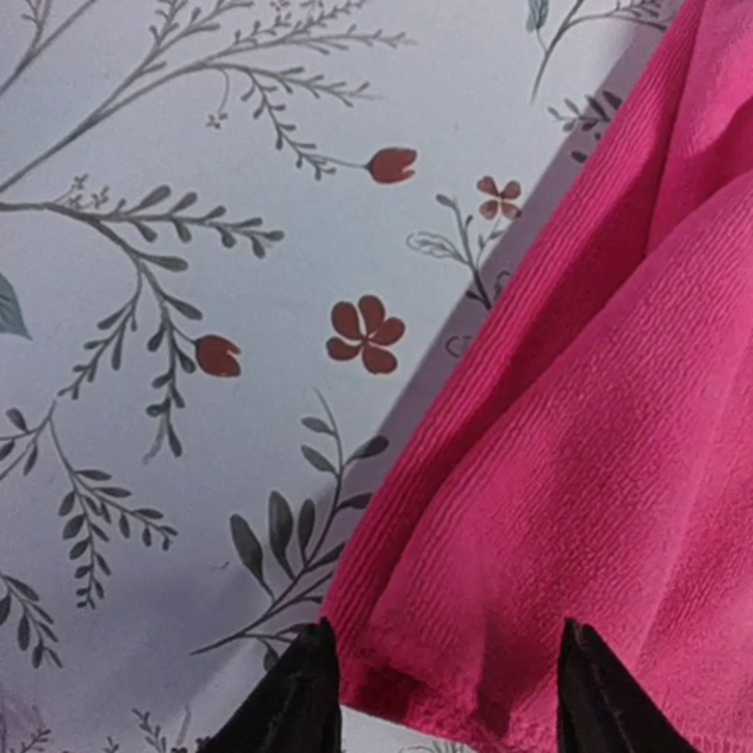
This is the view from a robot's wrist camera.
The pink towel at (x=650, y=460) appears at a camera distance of 10.5 centimeters.
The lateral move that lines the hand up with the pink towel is 3.8 centimeters right.
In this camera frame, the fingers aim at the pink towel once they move up.
